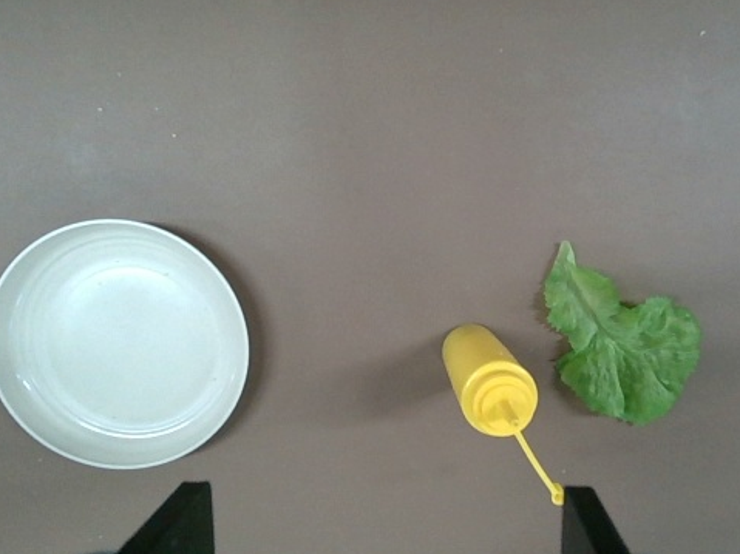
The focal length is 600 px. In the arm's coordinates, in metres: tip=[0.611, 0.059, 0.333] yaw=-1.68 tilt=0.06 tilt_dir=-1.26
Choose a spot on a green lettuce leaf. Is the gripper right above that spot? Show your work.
Green lettuce leaf: at (629, 364)
Going straight down, the gripper lands at: (392, 317)
Gap right in the picture: about 0.198 m
Gap up in the picture: about -0.043 m
Picture right, in the arm's axes = (cos(yaw), sin(yaw)) = (cos(-1.68), sin(-1.68)) = (-0.109, -0.994)
Picture up, in the arm's axes = (-sin(yaw), cos(yaw)) = (0.994, -0.109)
Move = gap right * picture right + gap up * picture up = 0.198 * (-0.109, -0.994) + (-0.043) * (0.994, -0.109) = (-0.064, -0.192) m
Goal = tip + move = (0.611, 0.059) + (-0.064, -0.192) = (0.547, -0.133) m
Distance to move = sqrt((-0.064)^2 + (-0.192)^2) = 0.202 m
Lined up (within 0.02 m)? 0.202 >= 0.02, so no
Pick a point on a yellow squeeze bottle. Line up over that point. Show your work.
Yellow squeeze bottle: at (495, 388)
Going straight down, the gripper lands at: (392, 317)
Gap right in the picture: about 0.061 m
Gap up in the picture: about -0.022 m
Picture right, in the arm's axes = (cos(yaw), sin(yaw)) = (cos(-1.68), sin(-1.68)) = (-0.109, -0.994)
Picture up, in the arm's axes = (-sin(yaw), cos(yaw)) = (0.994, -0.109)
Move = gap right * picture right + gap up * picture up = 0.061 * (-0.109, -0.994) + (-0.022) * (0.994, -0.109) = (-0.029, -0.058) m
Goal = tip + move = (0.611, 0.059) + (-0.029, -0.058) = (0.582, 0.001) m
Distance to move = sqrt((-0.029)^2 + (-0.058)^2) = 0.065 m
Lined up before moving (within 0.02 m)? 0.065 >= 0.02, so no
